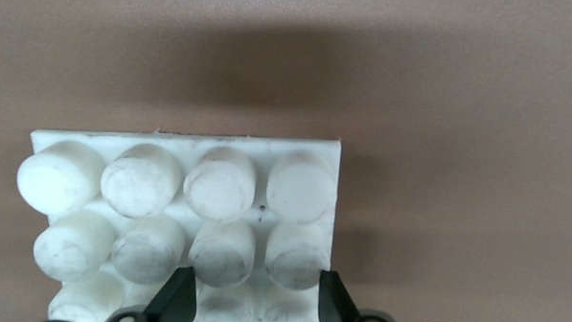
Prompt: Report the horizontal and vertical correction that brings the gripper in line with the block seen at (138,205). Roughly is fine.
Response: 44 millimeters to the left; 42 millimeters up

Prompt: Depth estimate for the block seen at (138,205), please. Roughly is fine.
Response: approximately 140 millimeters

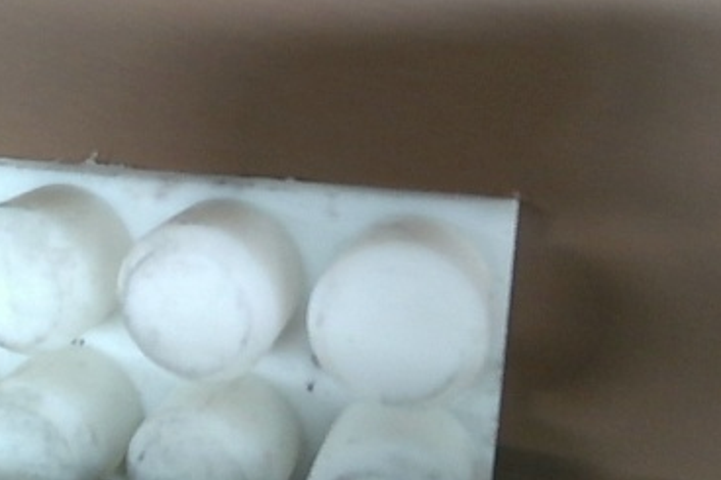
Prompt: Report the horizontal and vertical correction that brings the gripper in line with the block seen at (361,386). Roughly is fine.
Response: 19 millimeters to the right; 37 millimeters up

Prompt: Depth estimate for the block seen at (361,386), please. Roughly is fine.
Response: approximately 115 millimeters

